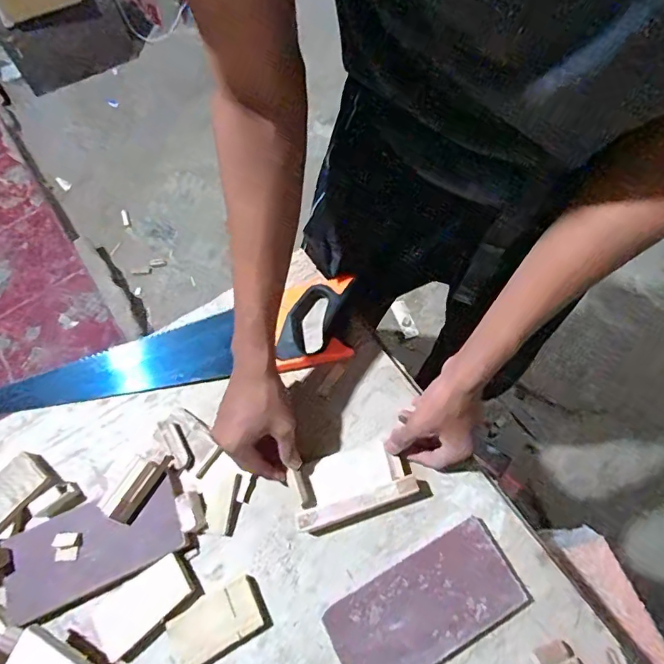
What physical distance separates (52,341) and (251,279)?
1.083 m

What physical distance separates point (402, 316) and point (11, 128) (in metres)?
1.585

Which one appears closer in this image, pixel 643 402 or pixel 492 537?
pixel 492 537

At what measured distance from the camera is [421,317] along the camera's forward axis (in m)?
1.396

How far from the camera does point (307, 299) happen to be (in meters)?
0.646

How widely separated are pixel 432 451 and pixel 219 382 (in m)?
0.279

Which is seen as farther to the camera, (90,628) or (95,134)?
(95,134)

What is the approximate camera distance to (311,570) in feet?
1.681

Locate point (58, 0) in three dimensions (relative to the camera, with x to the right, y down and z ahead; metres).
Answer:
(-1.015, -1.231, 1.685)

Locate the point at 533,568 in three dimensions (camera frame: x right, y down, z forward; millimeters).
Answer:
(216, 253, 500)

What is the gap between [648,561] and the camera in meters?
1.145

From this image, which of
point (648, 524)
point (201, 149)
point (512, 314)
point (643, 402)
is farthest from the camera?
point (201, 149)

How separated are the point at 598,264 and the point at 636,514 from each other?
3.719 feet

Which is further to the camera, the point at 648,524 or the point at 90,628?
the point at 648,524

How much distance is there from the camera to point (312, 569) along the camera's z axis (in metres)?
0.512

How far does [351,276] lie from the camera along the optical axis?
24.70 inches

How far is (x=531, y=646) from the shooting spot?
0.461m

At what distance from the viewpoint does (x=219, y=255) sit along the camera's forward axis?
5.097 feet

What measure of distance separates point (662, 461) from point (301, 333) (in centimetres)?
118.8

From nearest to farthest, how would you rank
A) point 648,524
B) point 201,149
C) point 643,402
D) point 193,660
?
1. point 193,660
2. point 648,524
3. point 643,402
4. point 201,149

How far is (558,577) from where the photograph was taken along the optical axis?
49.8cm

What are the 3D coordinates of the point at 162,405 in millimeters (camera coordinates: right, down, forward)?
(-218, 94, 596)

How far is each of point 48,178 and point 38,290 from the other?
1.630ft
